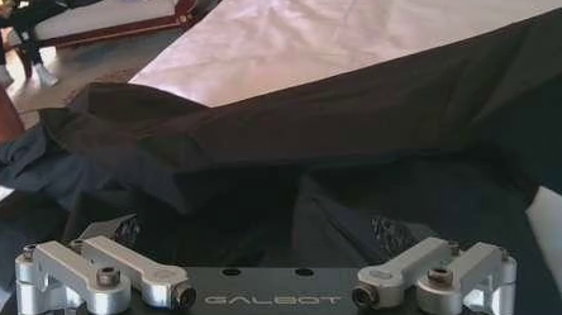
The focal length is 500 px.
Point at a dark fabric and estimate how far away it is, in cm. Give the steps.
Pixel: (23, 19)
Edges: (20, 8), (36, 62)
Span in the image = √((36 - 20)² + (62 - 8)²) = 56 px
Physical span ≈ 42.1 cm
Depth = focal length × physical span / span in the image = 500 × 42.1 / 56 = 375.9 cm
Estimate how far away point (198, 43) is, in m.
1.076
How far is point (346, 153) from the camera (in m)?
0.319
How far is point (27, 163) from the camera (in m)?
0.440
